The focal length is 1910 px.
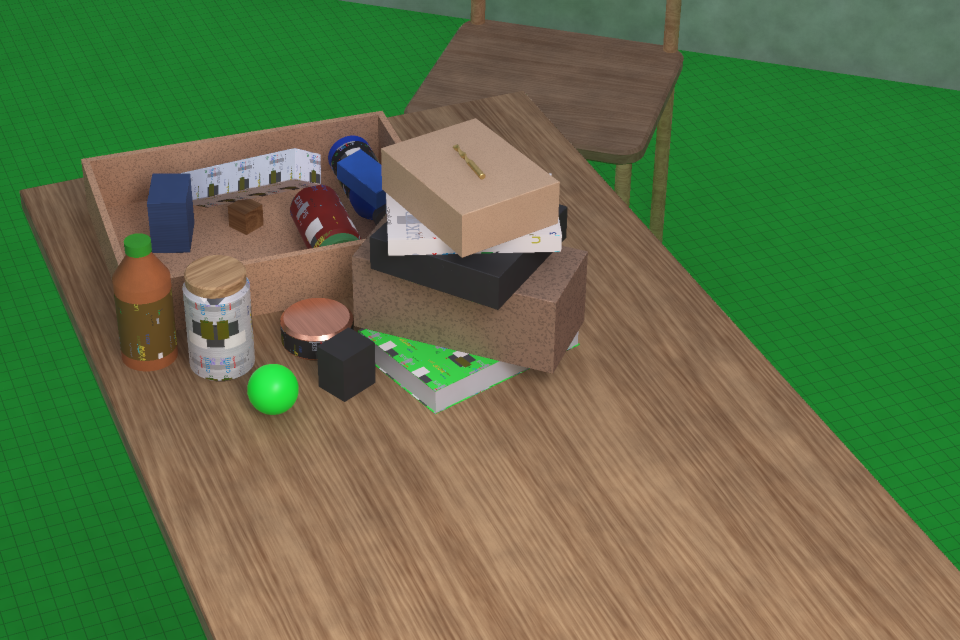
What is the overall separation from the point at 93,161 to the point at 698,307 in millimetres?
786

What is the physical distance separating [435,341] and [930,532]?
1343 mm

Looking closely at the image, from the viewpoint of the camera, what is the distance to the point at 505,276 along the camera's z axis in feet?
6.75

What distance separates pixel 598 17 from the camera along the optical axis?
15.130 feet

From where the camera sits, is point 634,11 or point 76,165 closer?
point 76,165

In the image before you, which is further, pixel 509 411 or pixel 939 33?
pixel 939 33

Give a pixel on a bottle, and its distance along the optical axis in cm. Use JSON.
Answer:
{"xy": [144, 307], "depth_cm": 213.7}

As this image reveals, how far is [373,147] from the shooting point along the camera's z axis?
2552mm

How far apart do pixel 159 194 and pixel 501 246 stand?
1.669 ft

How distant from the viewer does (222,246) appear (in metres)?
2.40

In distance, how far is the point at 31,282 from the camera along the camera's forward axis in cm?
376.5

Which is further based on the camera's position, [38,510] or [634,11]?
[634,11]

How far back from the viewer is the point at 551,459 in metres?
2.07

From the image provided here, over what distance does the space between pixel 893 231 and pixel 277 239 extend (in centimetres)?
190.4

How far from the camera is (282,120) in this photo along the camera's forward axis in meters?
4.30

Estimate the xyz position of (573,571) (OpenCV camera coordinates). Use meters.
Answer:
(0.094, 0.254, 1.926)

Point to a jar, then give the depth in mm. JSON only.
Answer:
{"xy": [218, 318], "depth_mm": 2116}

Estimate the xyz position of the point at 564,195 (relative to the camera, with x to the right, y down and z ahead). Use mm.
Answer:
(111, -164, 2509)

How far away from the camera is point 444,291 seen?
209.3cm
